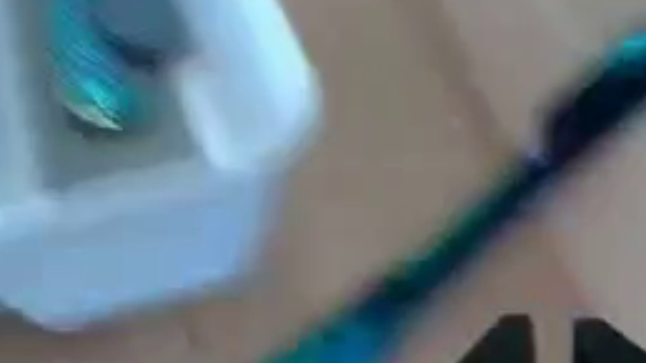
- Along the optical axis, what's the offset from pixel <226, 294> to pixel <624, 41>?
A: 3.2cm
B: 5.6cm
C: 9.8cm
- B
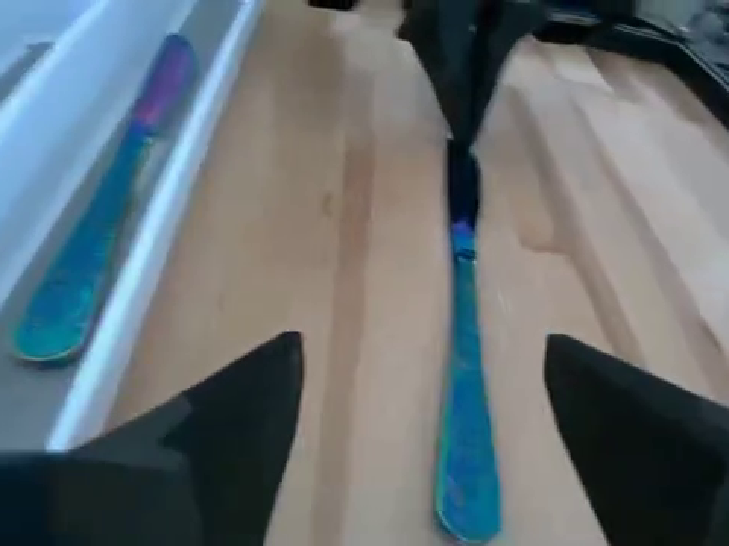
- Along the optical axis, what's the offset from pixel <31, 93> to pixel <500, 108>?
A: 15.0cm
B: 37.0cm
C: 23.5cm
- A
